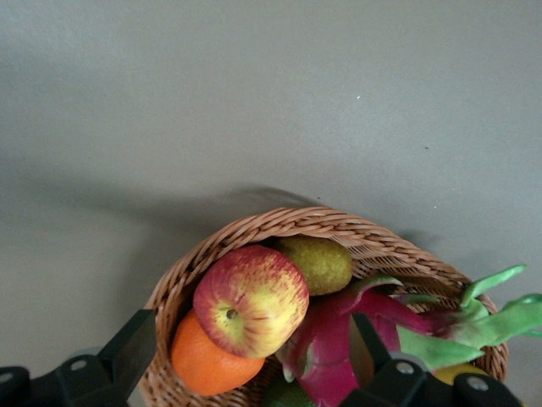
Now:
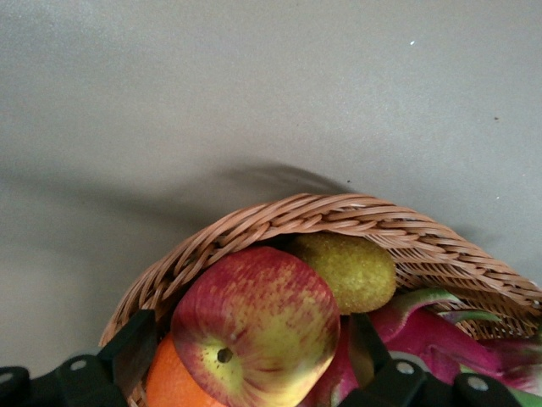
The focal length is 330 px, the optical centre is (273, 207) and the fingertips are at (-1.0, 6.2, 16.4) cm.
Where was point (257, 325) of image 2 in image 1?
[251, 290]
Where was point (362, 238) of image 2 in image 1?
[327, 239]
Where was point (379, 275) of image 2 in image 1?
[338, 264]
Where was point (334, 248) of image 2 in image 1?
[305, 245]
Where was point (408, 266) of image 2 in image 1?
[367, 261]
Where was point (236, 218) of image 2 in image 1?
[235, 226]
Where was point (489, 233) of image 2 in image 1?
[431, 235]
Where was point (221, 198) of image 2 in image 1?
[223, 213]
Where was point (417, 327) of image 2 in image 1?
[368, 301]
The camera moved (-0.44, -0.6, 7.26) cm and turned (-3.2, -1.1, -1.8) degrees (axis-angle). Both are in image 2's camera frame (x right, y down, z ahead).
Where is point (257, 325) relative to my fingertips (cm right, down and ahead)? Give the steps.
In image 1: (251, 290)
Lens distortion: small
Corrected for the turn = (251, 290) rotated by (3.2, 1.1, 1.8) degrees = (255, 270)
Parallax in y = 270 - 325 = -55 px
Pixels from centre = 270 - 207 = 63 px
Depth = (focal length * move down - pixels from centre * move ahead) / parallax = (330 * (-0.6) - 63 * 7.26) / (-55) = (-198 - 457.38) / (-55) = -655.38 / (-55) = 11.9 cm
Right of the camera = (x - centre x) * depth / focal length = (257 - 273) * 11.9 / 330 = -0.6 cm
Down from the camera = (y - centre y) * depth / focal length = (325 - 207) * 11.9 / 330 = 4.3 cm
Offset = (right, down, depth) - fingertips = (-0.6, 4.3, 11.9) - (-1.0, 6.2, 16.4) = (0.4, -1.9, -4.5) cm
Is that point where the fingertips would close? no
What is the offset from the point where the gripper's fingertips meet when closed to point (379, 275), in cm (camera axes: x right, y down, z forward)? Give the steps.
In image 1: (338, 264)
Lens distortion: small
Corrected for the turn = (338, 264) rotated by (3.2, 1.1, 1.8) degrees = (343, 247)
Parallax in x = 343 - 379 = -36 px
Pixels from centre = 343 - 273 = 70 px
Depth = (focal length * move right - pixels from centre * move ahead) / parallax = (330 * (-0.44) - 70 * 7.26) / (-36) = (-145.2 - 508.2) / (-36) = -653.4 / (-36) = 18.1 cm
Right of the camera = (x - centre x) * depth / focal length = (379 - 273) * 18.1 / 330 = 5.8 cm
Down from the camera = (y - centre y) * depth / focal length = (275 - 207) * 18.1 / 330 = 3.7 cm
Offset = (right, down, depth) - fingertips = (5.8, 3.7, 18.1) - (-1.0, 6.2, 16.4) = (6.8, -2.5, 1.7) cm
Is that point where the fingertips would close? no
